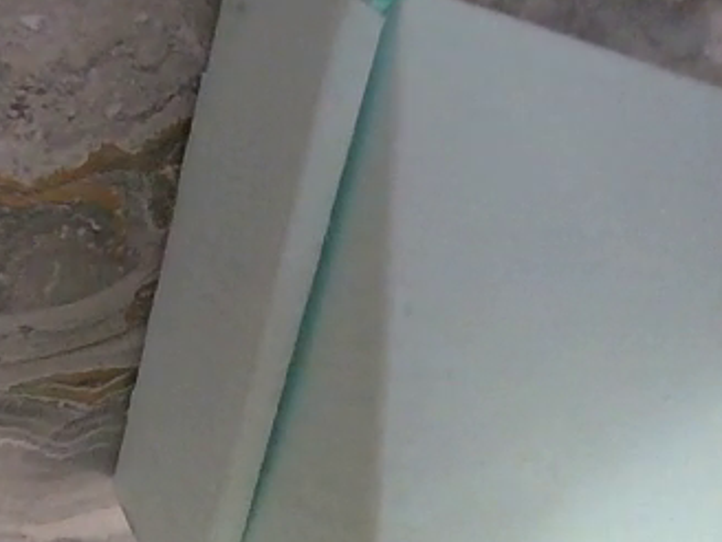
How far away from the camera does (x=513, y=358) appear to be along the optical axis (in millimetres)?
128

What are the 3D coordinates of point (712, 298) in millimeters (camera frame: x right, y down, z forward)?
(63, 5, 160)

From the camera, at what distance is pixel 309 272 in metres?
0.122

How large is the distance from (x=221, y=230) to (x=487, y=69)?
0.154 ft

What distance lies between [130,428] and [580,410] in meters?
0.082

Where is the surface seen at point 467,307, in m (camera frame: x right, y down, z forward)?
(0.015, 0.005, 0.123)

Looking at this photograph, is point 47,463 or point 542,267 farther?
point 47,463

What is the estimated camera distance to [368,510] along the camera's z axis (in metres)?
0.113

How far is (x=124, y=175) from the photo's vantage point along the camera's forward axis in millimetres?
146

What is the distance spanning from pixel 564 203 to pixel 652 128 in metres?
0.026

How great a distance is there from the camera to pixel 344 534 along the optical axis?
0.380 ft

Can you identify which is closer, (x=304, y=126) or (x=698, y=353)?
(x=304, y=126)

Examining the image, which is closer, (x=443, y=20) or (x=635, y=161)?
(x=443, y=20)

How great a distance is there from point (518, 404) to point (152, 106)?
77mm

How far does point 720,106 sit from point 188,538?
0.120m

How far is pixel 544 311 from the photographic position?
13.2cm

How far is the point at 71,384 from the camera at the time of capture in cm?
15.5

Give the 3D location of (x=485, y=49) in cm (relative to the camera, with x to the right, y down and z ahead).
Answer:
(1.7, -3.1, 12.4)

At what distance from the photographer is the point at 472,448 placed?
0.123 m

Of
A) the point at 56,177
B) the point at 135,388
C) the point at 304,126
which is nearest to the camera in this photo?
the point at 304,126

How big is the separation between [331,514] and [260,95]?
0.201 ft

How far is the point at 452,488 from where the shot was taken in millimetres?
121

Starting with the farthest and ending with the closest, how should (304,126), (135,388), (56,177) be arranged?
1. (135,388)
2. (56,177)
3. (304,126)
